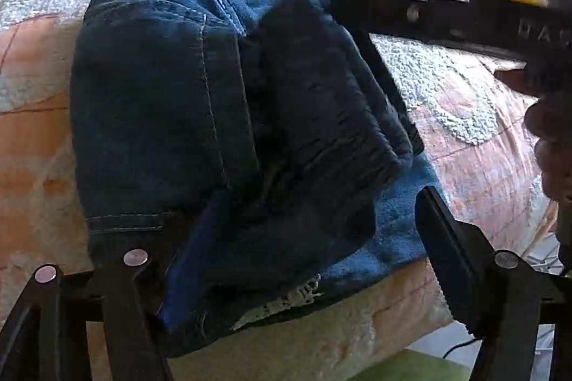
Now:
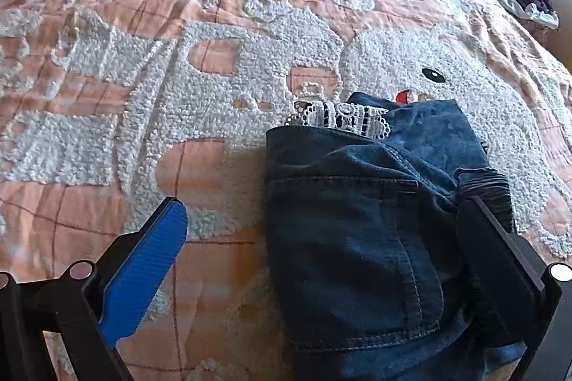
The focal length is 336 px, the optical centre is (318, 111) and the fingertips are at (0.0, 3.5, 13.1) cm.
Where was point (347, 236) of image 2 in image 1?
[149, 78]
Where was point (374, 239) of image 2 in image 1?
[179, 80]
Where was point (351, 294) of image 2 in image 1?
[147, 150]
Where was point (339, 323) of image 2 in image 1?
[131, 191]
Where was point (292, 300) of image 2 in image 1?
[85, 163]
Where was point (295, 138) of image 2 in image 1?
out of view
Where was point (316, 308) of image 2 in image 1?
[109, 171]
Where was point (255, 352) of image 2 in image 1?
[64, 240]
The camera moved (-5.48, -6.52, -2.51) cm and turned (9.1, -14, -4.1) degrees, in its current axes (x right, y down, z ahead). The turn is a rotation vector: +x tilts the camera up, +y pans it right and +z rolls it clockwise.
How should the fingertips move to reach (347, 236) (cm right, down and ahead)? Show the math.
In image 1: (149, 78)
Lens distortion: too large to triangulate
Estimated depth ≈ 16.8 cm
Right of the camera ≈ 1.5 cm
Down from the camera ≈ 6.6 cm
From the fingertips = (right, down, depth) − fingertips = (1.5, 6.6, 16.8) − (0.0, 3.5, 13.1) = (1.5, 3.1, 3.7) cm
If I closed now, would that point be between the fingertips? no
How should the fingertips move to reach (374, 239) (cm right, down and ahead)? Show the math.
In image 1: (179, 80)
Lens distortion: too large to triangulate
Estimated depth ≈ 16.6 cm
Right of the camera ≈ 2.9 cm
Down from the camera ≈ 6.7 cm
From the fingertips = (right, down, depth) − fingertips = (2.9, 6.7, 16.6) − (0.0, 3.5, 13.1) = (2.9, 3.2, 3.5) cm
If I closed now, would that point be between the fingertips? no
